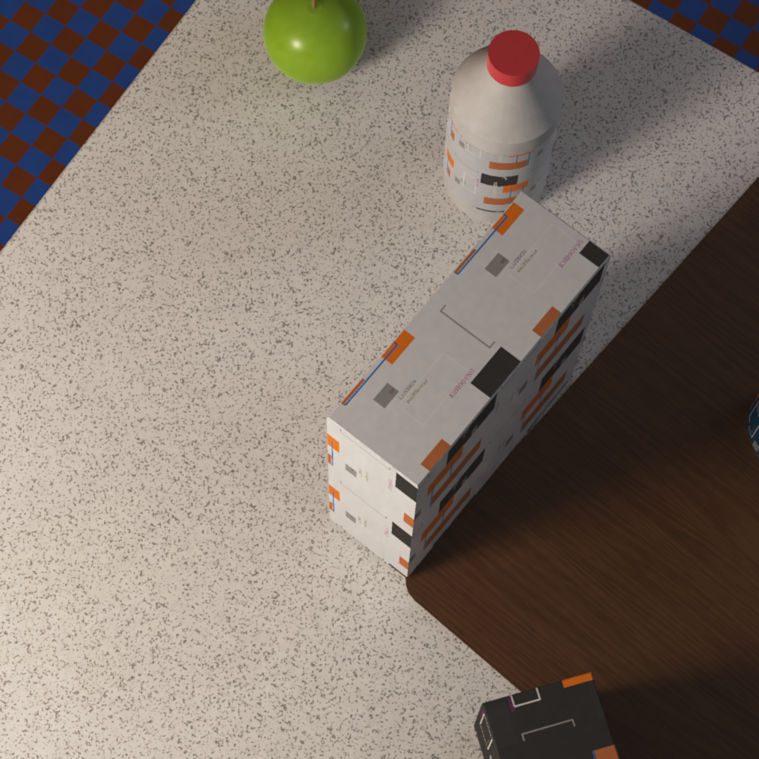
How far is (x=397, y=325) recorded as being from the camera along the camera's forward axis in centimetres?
124.5

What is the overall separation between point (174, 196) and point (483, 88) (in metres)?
0.235

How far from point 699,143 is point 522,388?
0.954 feet

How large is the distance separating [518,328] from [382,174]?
0.278 metres

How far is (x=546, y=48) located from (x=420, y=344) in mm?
360

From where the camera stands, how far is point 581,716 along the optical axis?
108.6cm

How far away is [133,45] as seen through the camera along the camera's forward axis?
2.161m

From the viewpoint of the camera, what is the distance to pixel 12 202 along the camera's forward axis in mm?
2096

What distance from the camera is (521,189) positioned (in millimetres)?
1230

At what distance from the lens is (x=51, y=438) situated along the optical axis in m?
1.216

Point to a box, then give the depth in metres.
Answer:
(461, 383), 1.023 metres

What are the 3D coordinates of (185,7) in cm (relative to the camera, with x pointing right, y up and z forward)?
(-21.6, 41.4, 217.8)

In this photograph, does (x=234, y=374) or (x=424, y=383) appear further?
(x=234, y=374)

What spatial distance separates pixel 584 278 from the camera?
104.4cm

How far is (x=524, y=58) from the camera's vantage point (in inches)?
44.40

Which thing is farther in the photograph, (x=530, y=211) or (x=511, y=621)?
(x=511, y=621)

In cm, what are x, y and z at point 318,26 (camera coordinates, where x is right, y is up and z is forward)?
(-3.9, 22.5, 124.7)

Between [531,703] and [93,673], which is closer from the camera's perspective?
[531,703]
